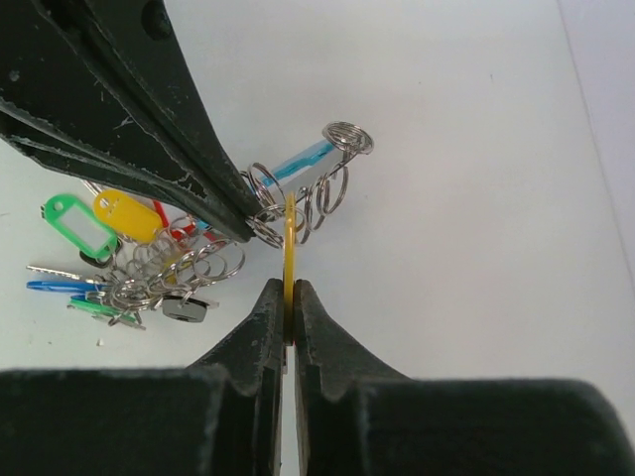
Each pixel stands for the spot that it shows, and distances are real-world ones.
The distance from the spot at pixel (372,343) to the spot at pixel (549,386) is 13.6 in.
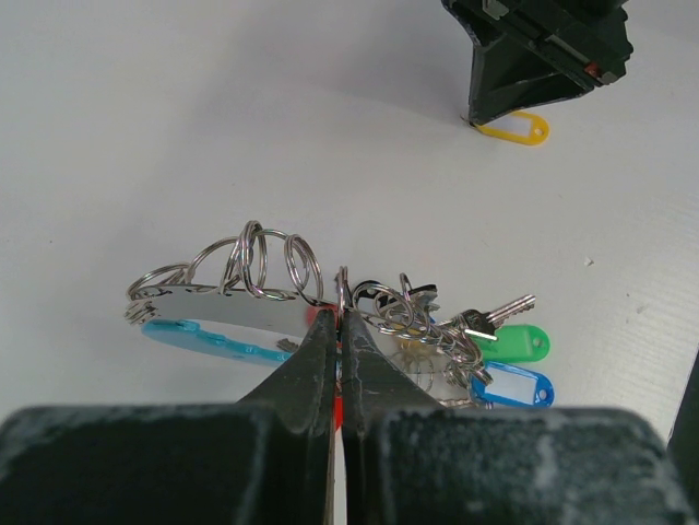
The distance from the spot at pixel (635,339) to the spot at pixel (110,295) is 13.1 in.
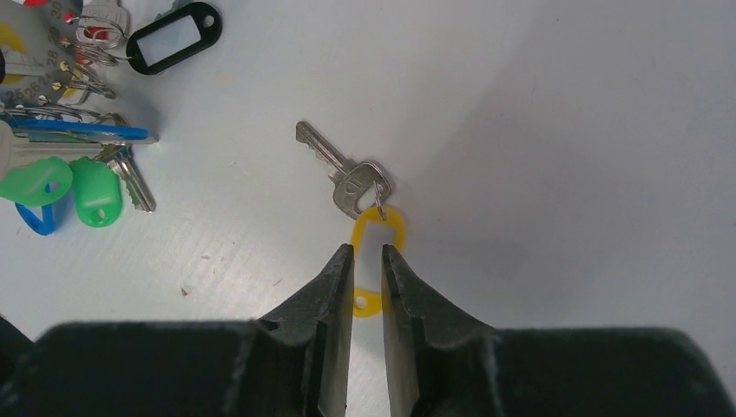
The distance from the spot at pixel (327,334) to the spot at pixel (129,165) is 6.3 in.
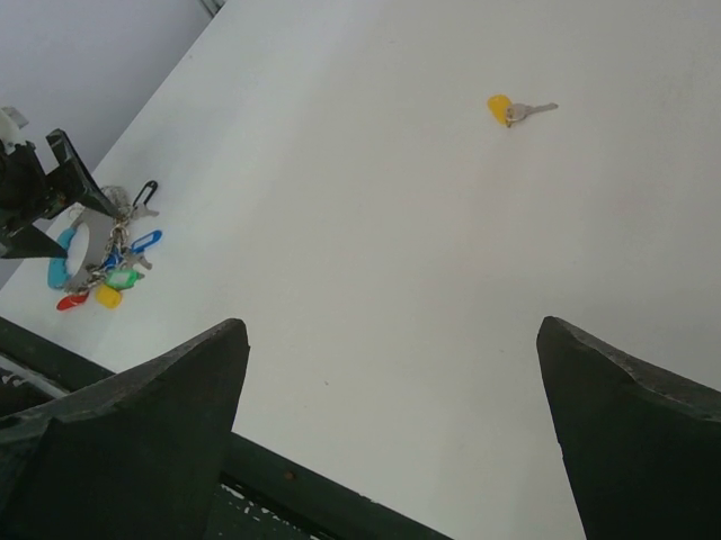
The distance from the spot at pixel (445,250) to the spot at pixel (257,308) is 7.9 in.
